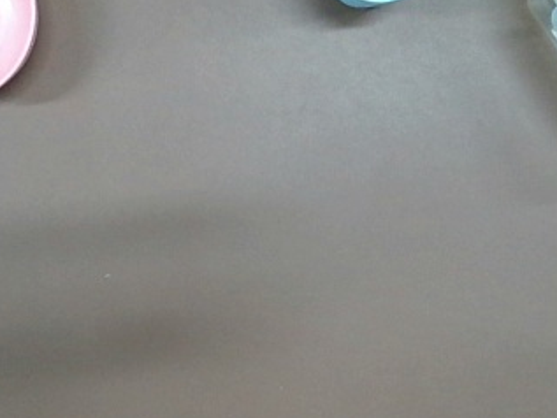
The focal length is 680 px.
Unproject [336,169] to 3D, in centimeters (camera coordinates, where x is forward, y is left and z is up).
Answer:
(56.1, -4.6, 3.2)

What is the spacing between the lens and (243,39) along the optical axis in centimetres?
54.6

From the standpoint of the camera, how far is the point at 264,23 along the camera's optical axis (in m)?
0.55

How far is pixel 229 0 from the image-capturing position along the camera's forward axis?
0.54 m

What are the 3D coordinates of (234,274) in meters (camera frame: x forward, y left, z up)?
(0.569, 0.038, -0.056)

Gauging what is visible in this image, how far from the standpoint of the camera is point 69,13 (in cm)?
53.9

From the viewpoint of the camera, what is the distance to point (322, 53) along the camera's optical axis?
0.55 m

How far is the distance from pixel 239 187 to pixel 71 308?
17.8 cm

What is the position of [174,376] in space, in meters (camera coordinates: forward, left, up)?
(0.580, 0.090, -0.146)

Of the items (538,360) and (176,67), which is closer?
(176,67)

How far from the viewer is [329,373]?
0.58 m

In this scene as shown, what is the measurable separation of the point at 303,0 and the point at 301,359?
29.4 cm

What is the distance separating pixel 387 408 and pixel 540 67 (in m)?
0.31

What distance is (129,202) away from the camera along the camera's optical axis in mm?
559

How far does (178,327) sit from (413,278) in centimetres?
20.3

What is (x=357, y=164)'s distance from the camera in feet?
1.84

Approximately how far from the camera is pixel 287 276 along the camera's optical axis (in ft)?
1.87

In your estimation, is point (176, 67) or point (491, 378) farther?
point (491, 378)

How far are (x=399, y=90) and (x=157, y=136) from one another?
19.8 cm

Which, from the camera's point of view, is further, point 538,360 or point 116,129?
point 538,360

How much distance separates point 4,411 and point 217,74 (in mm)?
348
